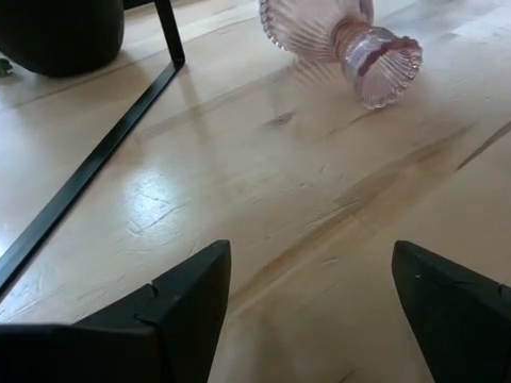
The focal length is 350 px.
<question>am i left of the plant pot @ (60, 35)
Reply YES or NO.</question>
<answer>NO</answer>
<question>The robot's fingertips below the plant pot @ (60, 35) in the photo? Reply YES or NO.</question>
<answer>YES.</answer>
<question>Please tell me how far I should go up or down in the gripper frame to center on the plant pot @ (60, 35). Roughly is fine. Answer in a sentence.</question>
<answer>The up/down offset of the plant pot @ (60, 35) from the tool axis, in the gripper frame, is 8 centimetres up.</answer>
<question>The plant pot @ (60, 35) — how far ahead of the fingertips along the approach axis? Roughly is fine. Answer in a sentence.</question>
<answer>Moving straight along its axis, the tool tip reaches the level of the plant pot @ (60, 35) after 15 centimetres.</answer>
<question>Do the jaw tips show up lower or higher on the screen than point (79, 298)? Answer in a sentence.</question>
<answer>In the photo, the jaw tips appear higher than point (79, 298).</answer>
